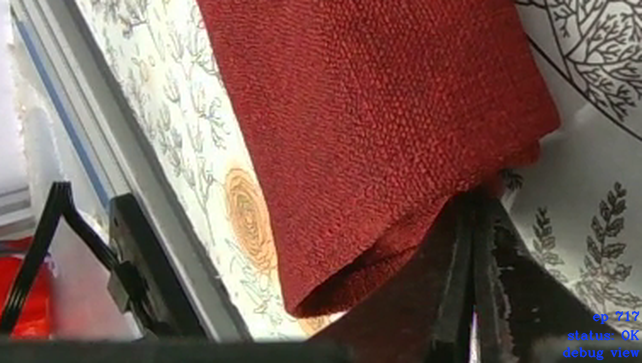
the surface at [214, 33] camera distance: 18.2cm
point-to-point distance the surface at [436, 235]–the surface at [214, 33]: 8.8cm
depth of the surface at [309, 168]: 15.2cm
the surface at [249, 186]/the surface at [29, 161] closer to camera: The surface at [249, 186]
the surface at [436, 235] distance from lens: 11.9cm
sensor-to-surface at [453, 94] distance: 12.1cm
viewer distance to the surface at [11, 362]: 3.8cm
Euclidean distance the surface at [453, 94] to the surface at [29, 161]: 57.2cm
